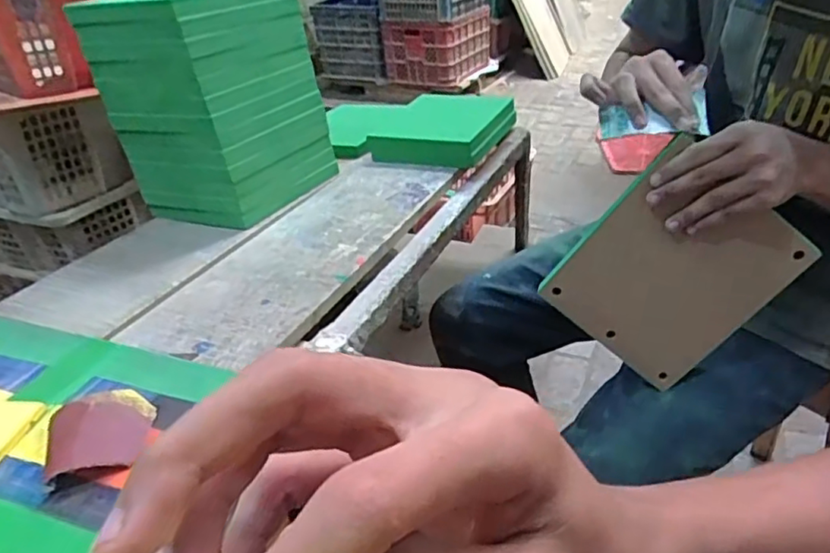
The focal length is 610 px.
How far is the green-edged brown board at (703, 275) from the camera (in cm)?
58.5
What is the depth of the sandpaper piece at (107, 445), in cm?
47.5
